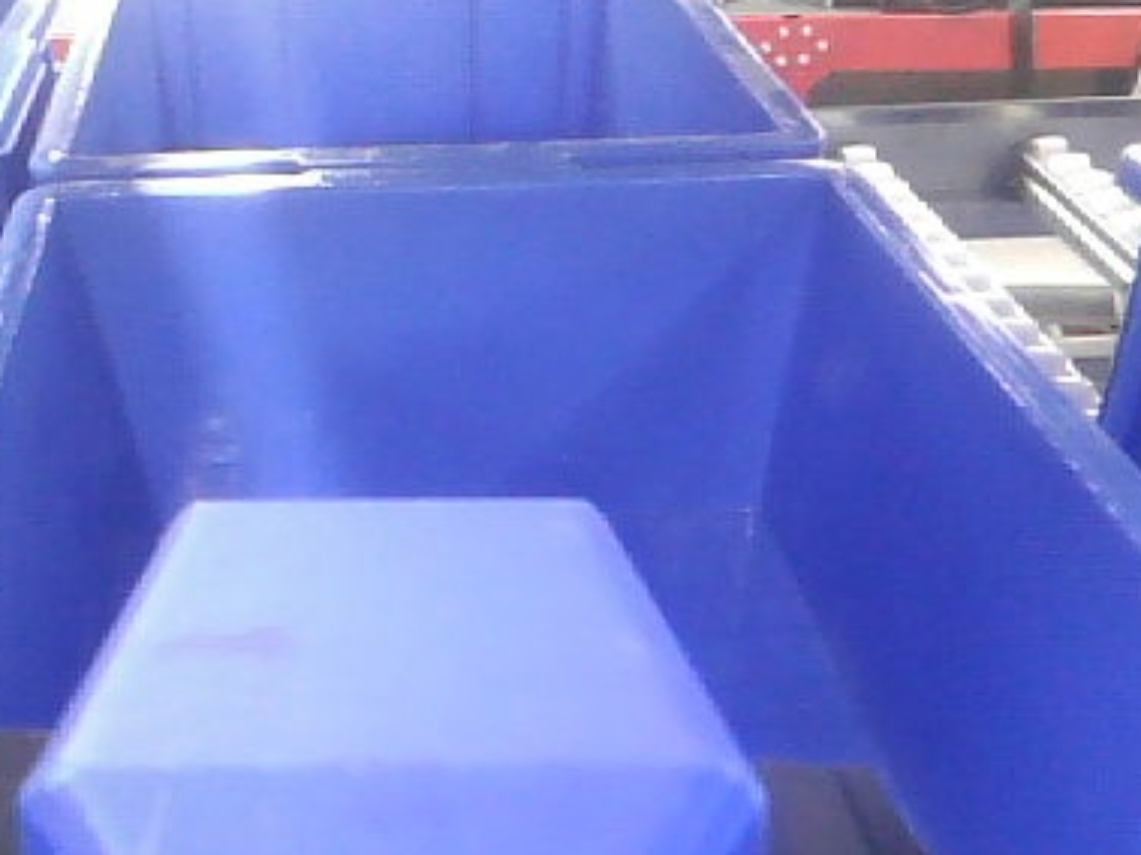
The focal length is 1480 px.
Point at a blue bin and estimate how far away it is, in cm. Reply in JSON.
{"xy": [471, 34], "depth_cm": 103.6}
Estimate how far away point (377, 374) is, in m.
0.660
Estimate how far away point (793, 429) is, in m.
0.654
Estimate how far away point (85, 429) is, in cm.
60.3
